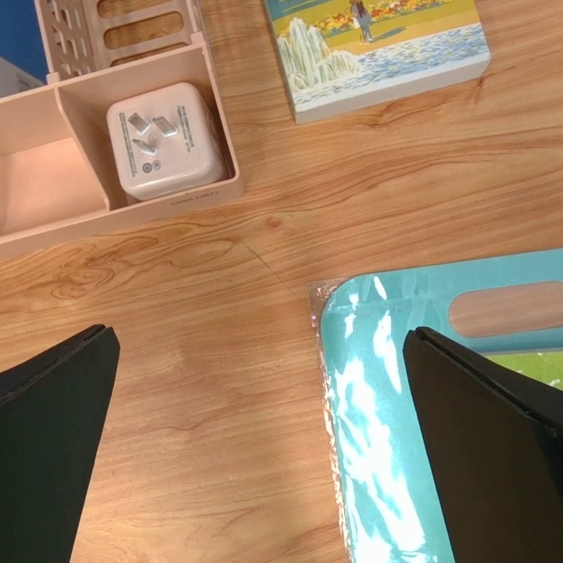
To get the white cube-shaped plug adapter out of the picture by the shortest sideways route, do I slide it right or left?
(A) right (B) left
B
Which way should the camera pan to push the white cube-shaped plug adapter further from the centre of the view, left or right?
(A) right (B) left
A
